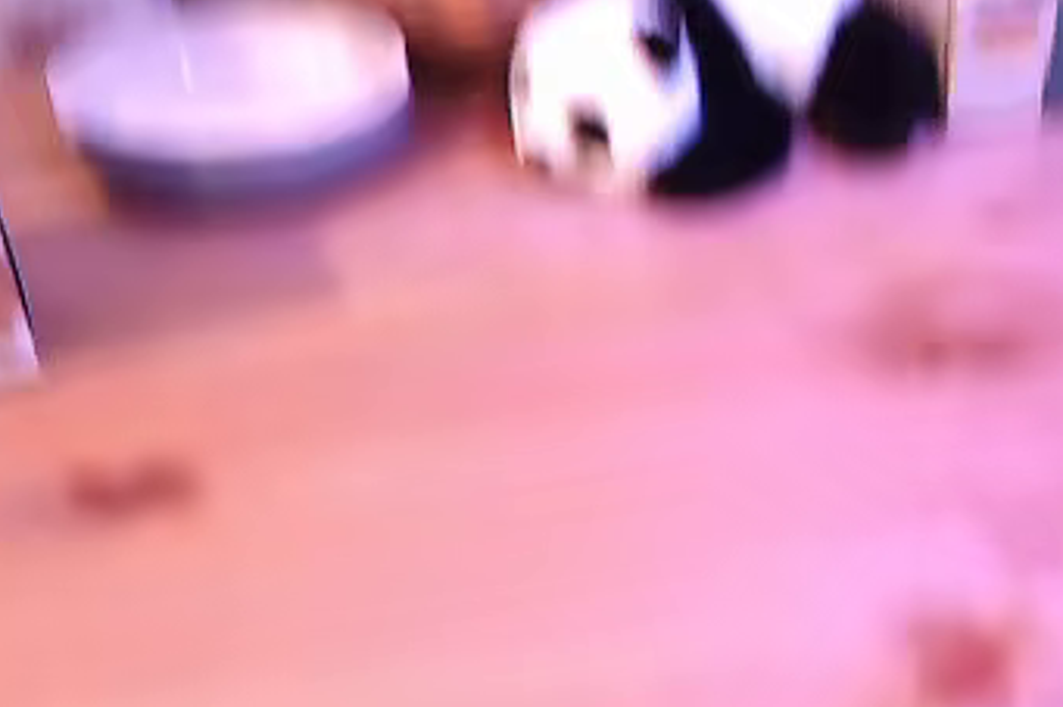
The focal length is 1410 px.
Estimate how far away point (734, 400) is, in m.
0.405
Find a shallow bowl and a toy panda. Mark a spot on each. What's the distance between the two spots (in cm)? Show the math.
Shallow bowl: pixel (226, 82), depth ≈ 51.9 cm
Toy panda: pixel (693, 38), depth ≈ 49.3 cm
Gap in the image plane ≈ 17.2 cm
Depth gap = 51.9 - 49.3 = 2.6 cm
Distance = sqrt(gap in the image plane^2 + depth gap^2) = sqrt(17.2^2 + 2.6^2) = 17.4 cm
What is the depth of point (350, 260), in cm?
46.1
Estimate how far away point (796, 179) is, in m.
0.512
